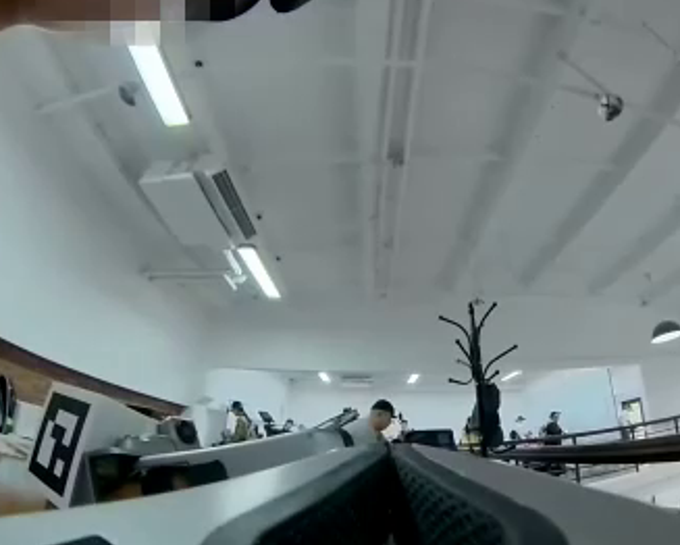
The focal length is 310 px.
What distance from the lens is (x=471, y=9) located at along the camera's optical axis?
6.453ft

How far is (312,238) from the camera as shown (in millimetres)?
4428

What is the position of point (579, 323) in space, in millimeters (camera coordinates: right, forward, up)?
(4637, 5036, -975)

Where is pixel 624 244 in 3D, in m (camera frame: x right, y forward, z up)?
(4.712, 4.000, 0.532)

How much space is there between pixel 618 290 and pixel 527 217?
3175 mm

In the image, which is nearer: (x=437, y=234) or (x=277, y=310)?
(x=437, y=234)

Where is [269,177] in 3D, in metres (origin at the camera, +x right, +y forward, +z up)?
(-0.812, 3.527, 1.071)

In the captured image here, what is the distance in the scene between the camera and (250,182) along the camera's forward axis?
3.587 meters

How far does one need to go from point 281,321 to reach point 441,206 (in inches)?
134.12

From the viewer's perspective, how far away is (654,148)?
2.534 m

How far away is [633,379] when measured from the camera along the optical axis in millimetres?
5036

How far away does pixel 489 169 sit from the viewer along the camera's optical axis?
334.0 centimetres

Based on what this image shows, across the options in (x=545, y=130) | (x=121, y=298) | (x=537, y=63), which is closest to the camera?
(x=537, y=63)

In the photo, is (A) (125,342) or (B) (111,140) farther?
(A) (125,342)

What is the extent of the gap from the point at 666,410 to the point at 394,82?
834.4 cm

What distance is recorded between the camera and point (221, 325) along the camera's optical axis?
574.9 cm

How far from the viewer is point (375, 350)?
527.6 cm

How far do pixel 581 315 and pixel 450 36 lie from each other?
5.571 metres

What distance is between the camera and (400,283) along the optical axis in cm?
558.4

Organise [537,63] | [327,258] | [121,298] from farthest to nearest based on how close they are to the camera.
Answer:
[327,258], [121,298], [537,63]

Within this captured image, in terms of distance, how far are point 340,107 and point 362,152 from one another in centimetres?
49.4

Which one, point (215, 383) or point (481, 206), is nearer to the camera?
point (481, 206)

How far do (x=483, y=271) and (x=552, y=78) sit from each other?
3.472 metres
